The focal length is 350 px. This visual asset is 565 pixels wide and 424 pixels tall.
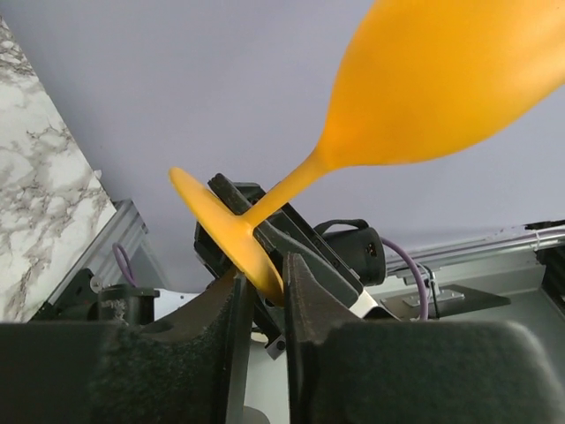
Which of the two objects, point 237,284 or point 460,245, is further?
point 460,245

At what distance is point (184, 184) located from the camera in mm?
128

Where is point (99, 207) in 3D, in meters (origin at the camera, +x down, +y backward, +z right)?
(-0.018, -0.643, -0.349)

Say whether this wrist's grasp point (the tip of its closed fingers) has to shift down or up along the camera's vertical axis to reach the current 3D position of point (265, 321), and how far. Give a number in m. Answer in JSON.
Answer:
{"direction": "down", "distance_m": 0.052}

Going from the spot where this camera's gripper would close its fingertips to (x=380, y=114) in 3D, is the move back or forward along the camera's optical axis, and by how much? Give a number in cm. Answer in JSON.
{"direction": "back", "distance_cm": 2.1}

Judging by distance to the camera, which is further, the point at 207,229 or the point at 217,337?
the point at 207,229

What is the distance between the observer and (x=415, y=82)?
0.394 feet

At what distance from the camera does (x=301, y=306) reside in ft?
0.28

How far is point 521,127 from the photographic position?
0.64m

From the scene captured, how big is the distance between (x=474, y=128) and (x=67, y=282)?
592 millimetres

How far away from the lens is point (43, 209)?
1.695ft

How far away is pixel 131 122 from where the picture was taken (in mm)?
638

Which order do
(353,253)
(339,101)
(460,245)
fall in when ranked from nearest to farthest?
1. (339,101)
2. (353,253)
3. (460,245)

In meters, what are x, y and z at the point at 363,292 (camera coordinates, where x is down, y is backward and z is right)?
(0.054, -0.246, 0.055)

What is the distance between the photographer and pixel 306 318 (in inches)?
3.07

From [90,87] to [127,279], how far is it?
35.9 centimetres

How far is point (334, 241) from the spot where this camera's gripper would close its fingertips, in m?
0.17

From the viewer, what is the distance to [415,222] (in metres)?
0.76

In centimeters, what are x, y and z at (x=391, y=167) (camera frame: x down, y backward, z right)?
(-9.8, -68.7, 21.0)

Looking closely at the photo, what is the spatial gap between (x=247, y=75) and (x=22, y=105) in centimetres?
34.8

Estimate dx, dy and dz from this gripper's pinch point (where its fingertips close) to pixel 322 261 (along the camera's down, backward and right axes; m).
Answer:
(0.009, -0.062, 0.030)

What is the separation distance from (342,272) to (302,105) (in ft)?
1.50

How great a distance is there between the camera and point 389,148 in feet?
0.44

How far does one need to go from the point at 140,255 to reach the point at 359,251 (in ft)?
1.91

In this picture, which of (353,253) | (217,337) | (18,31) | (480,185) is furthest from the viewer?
(480,185)

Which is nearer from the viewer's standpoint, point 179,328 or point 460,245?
point 179,328

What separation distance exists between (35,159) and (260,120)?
365 millimetres
